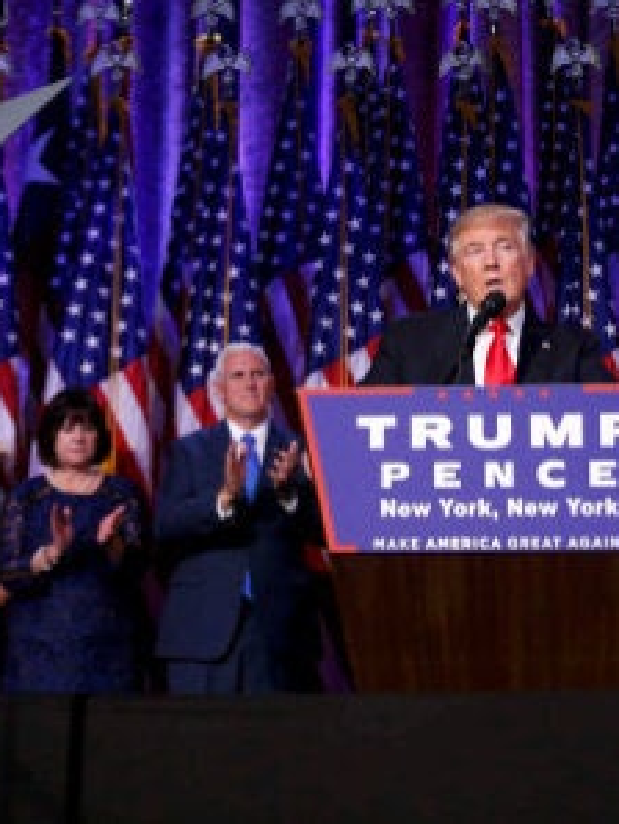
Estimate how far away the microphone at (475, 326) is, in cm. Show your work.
Edges: (499, 290), (456, 381)
Real size parallel to the image plane: about 16.8 cm
Size in pixels = sqrt((499 - 456)^2 + (381 - 290)^2) = 101 px
Focal length: about 1440 px
Distance = focal length * real size / size in pixels = 1440 * 16.8 / 101 = 239.5 cm
